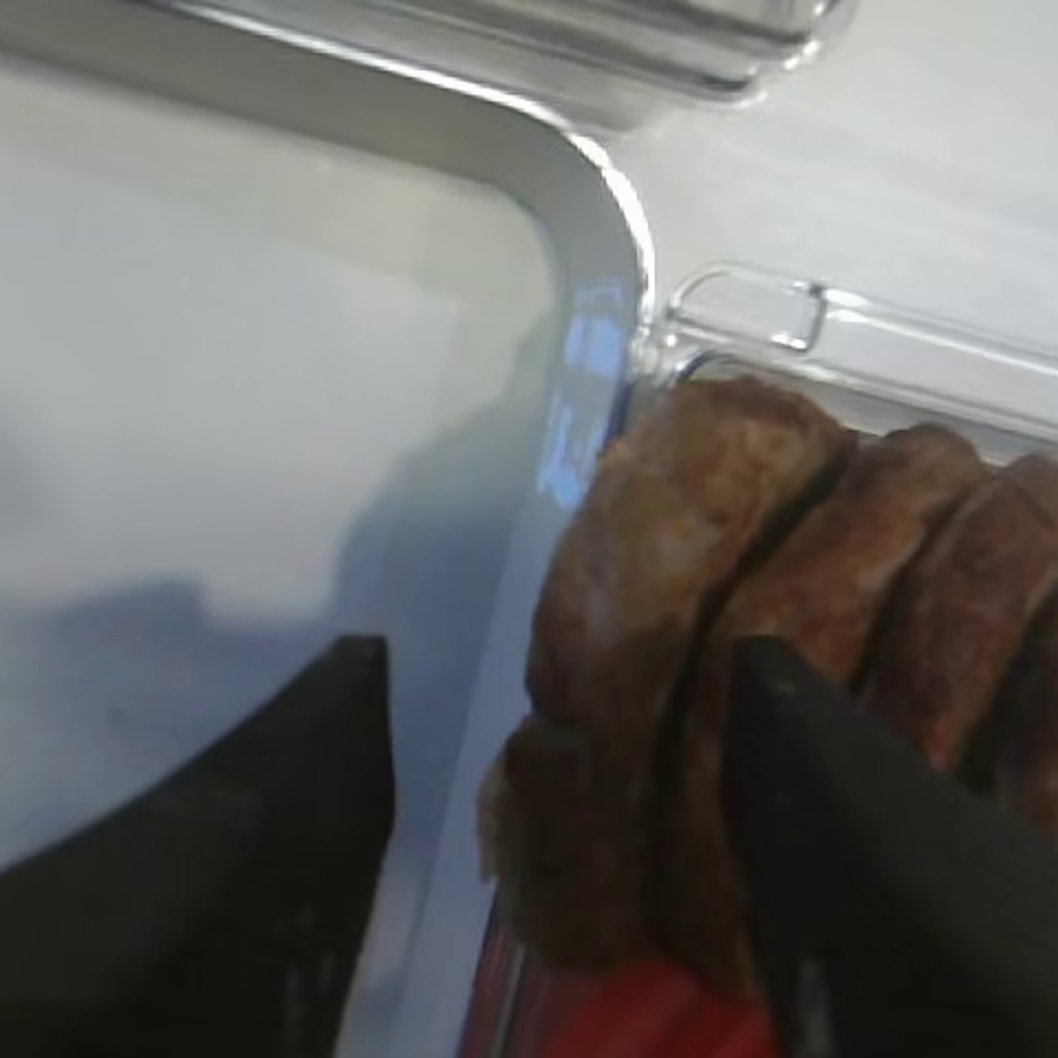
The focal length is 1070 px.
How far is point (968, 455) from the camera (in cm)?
15.6
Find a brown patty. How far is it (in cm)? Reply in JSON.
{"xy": [968, 600], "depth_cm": 14.1}
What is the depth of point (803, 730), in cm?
9.4
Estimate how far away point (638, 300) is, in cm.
17.3
